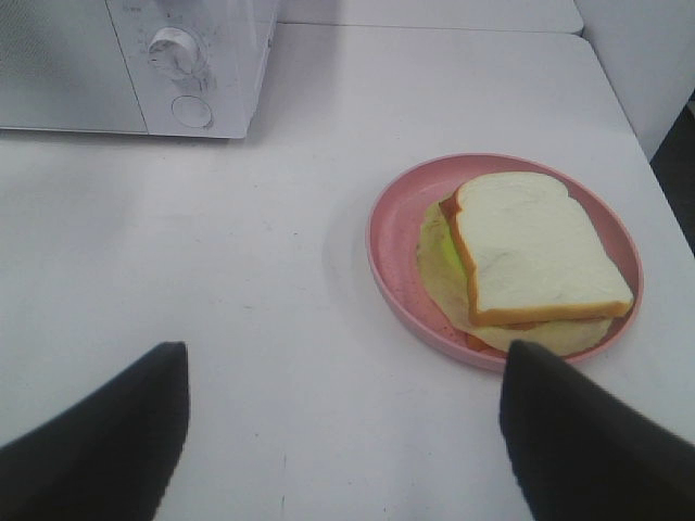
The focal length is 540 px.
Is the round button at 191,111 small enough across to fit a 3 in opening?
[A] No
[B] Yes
B
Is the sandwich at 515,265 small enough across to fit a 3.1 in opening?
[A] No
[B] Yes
A
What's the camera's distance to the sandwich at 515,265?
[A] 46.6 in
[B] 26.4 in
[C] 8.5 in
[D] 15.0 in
D
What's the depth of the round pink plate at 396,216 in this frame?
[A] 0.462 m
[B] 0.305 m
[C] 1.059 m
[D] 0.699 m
A
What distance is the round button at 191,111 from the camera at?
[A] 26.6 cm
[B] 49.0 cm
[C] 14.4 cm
B
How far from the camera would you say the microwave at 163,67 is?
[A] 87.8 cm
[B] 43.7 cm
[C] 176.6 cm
B
